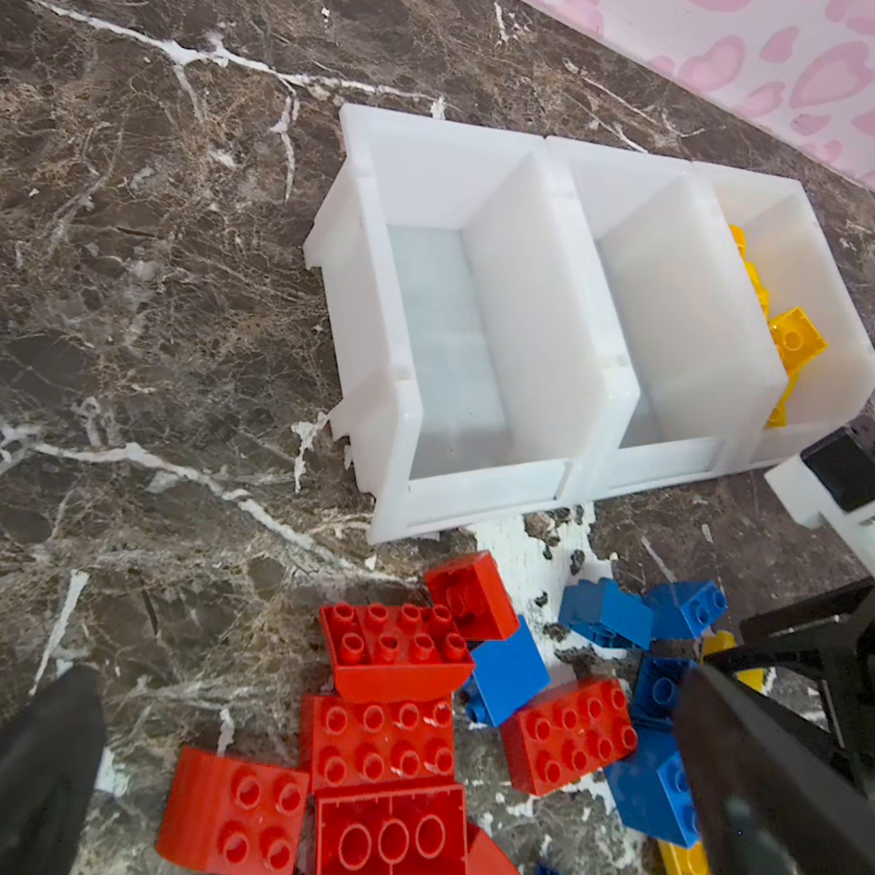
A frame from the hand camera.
Suppose the planner mirrors the frame horizontally. Which side, left or right, holds the blue lego located at [685, 607]? -> Left
If the gripper sweeps from the far left of the camera view to the far right, does it pass the blue lego located at [685, 607] before or after passing its current position? -> After
